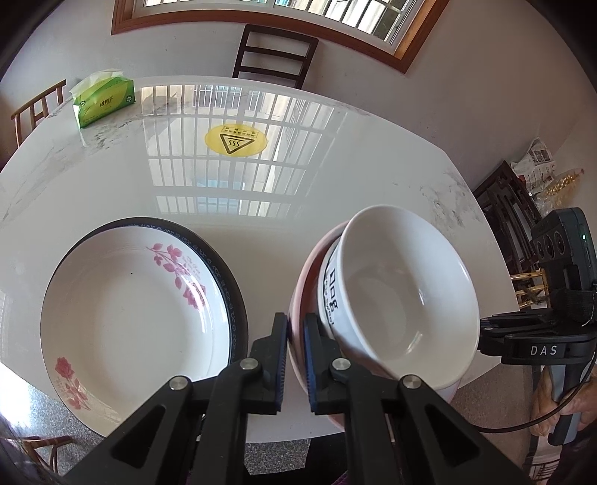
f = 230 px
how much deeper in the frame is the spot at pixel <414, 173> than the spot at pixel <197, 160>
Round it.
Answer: 7 in
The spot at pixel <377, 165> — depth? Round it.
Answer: 15 in
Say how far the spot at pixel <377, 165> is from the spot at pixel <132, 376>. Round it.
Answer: 19 in
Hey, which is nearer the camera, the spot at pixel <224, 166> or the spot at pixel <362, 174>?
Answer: the spot at pixel <224, 166>
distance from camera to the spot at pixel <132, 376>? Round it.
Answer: 5 in
